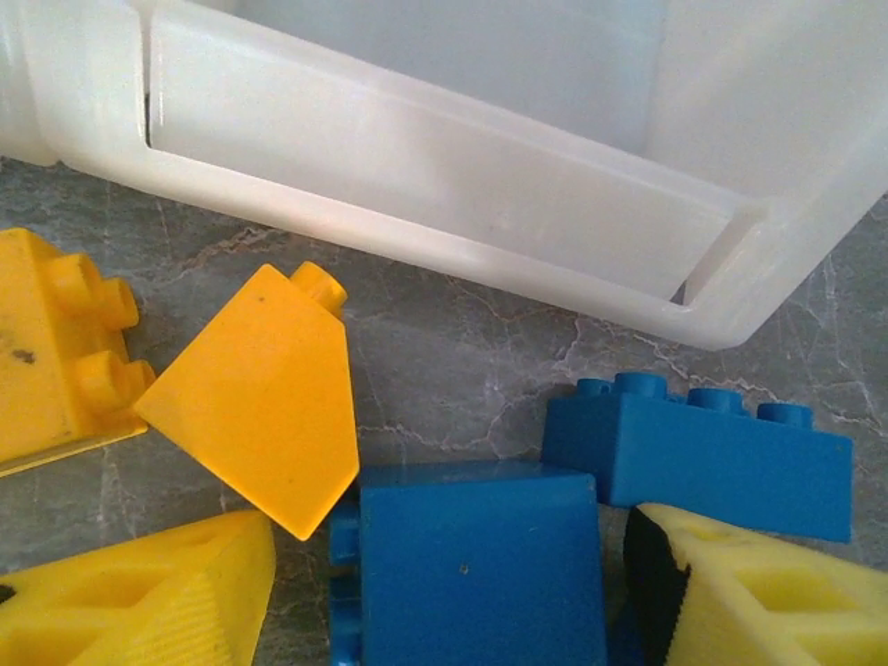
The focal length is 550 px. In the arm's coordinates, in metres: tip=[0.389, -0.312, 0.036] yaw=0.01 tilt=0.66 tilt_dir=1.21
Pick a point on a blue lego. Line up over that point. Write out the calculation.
Blue lego: at (472, 569)
Where the gripper would land: (444, 536)
Error right in the picture ≈ 0.002 m
Error up in the picture ≈ -0.003 m
Picture right, in the arm's axes = (cos(yaw), sin(yaw)) = (cos(0.01), sin(0.01)) = (1.000, 0.010)
Picture up, in the arm's axes = (-sin(yaw), cos(yaw)) = (-0.010, 1.000)
Move = error right × picture right + error up × picture up = 0.002 × (1.000, 0.010) + (-0.003) × (-0.010, 1.000) = (0.002, -0.003) m
New position = tip + move = (0.389, -0.312) + (0.002, -0.003) = (0.391, -0.315) m
Length of the move = √(0.002² + (-0.003)²) = 0.004 m
Already lined up (within 0.02 m)? 0.004 < 0.02, so yes
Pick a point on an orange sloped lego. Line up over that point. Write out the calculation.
Orange sloped lego: at (264, 401)
Where the gripper would land: (444, 536)
Error right in the picture ≈ -0.030 m
Error up in the picture ≈ 0.023 m
Picture right, in the arm's axes = (cos(yaw), sin(yaw)) = (cos(0.01), sin(0.01)) = (1.000, 0.010)
Picture up, in the arm's axes = (-sin(yaw), cos(yaw)) = (-0.010, 1.000)
Move = error right × picture right + error up × picture up = -0.030 × (1.000, 0.010) + 0.023 × (-0.010, 1.000) = (-0.030, 0.023) m
New position = tip + move = (0.389, -0.312) + (-0.030, 0.023) = (0.359, -0.289) m
Length of the move = √((-0.030)² + 0.023²) = 0.038 m
Already lined up (within 0.02 m)? 0.038 ≥ 0.02, so no
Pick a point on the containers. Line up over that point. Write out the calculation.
Containers: at (458, 179)
Where the gripper would land: (444, 536)
Error right in the picture ≈ -0.001 m
Error up in the picture ≈ 0.057 m
Picture right, in the arm's axes = (cos(yaw), sin(yaw)) = (cos(0.01), sin(0.01)) = (1.000, 0.010)
Picture up, in the arm's axes = (-sin(yaw), cos(yaw)) = (-0.010, 1.000)
Move = error right × picture right + error up × picture up = -0.001 × (1.000, 0.010) + 0.057 × (-0.010, 1.000) = (-0.002, 0.057) m
New position = tip + move = (0.389, -0.312) + (-0.002, 0.057) = (0.387, -0.255) m
Length of the move = √((-0.002)² + 0.057²) = 0.057 m
Already lined up (within 0.02 m)? 0.057 ≥ 0.02, so no
